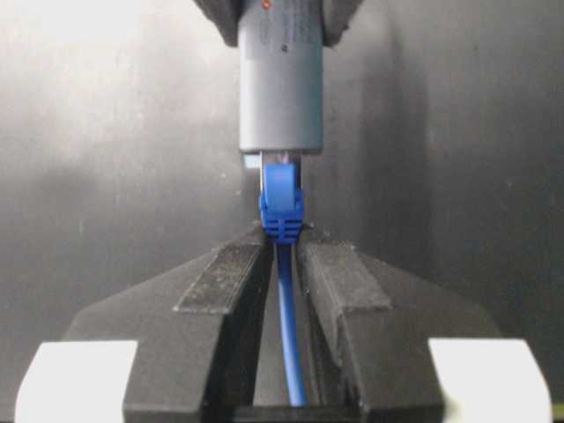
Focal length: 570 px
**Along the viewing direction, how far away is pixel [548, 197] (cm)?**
23.7 cm

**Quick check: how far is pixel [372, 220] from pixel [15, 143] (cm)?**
16.4 cm

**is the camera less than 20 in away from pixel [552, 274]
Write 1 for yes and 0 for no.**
1

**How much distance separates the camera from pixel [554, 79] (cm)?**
24.4 cm

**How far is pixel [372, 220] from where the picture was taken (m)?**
0.241 m

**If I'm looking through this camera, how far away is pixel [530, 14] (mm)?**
250 mm

